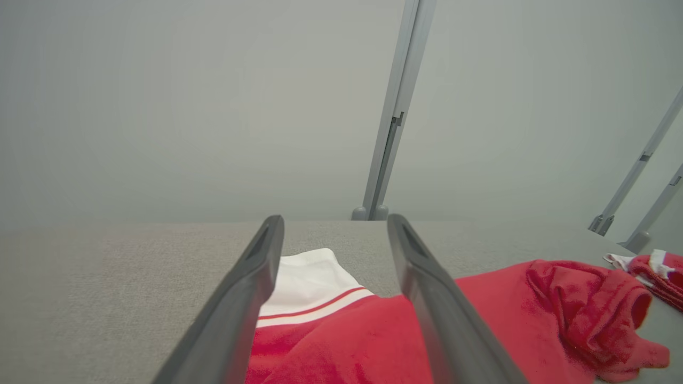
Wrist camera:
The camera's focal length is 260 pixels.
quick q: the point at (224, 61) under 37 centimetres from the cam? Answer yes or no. No
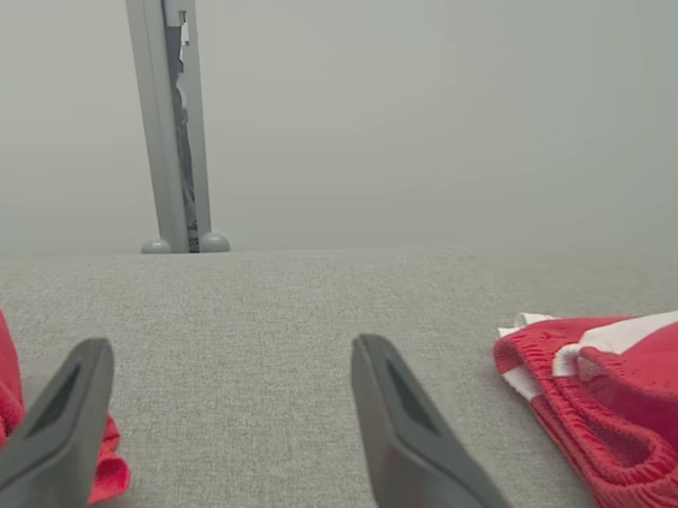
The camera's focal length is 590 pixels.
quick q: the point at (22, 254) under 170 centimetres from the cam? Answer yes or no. Yes
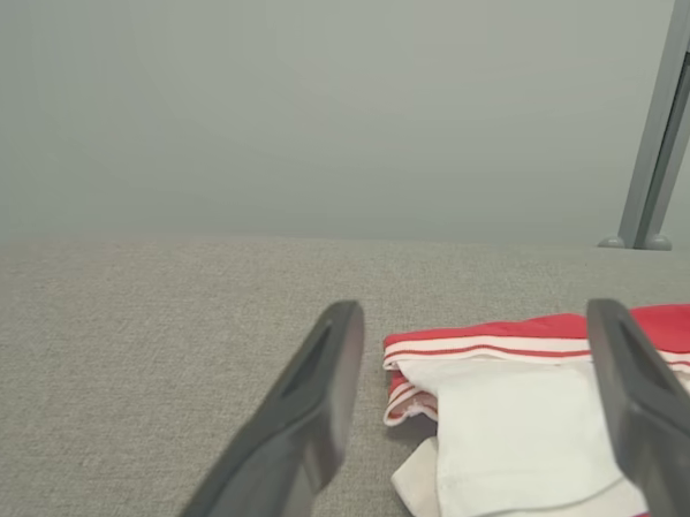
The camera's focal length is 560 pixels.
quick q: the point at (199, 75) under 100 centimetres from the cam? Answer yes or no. Yes
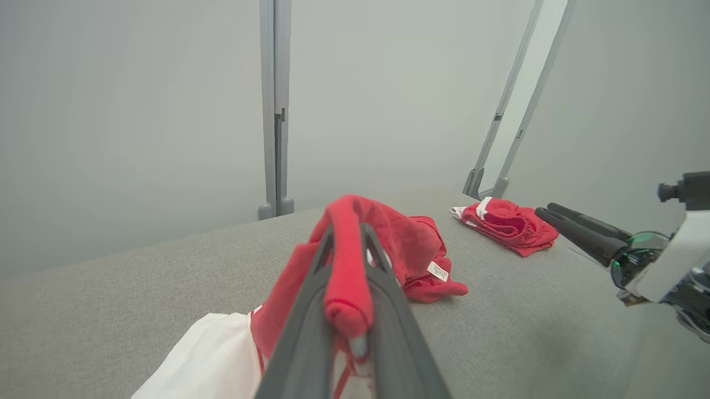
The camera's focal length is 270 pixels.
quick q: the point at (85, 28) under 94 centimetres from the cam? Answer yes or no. Yes
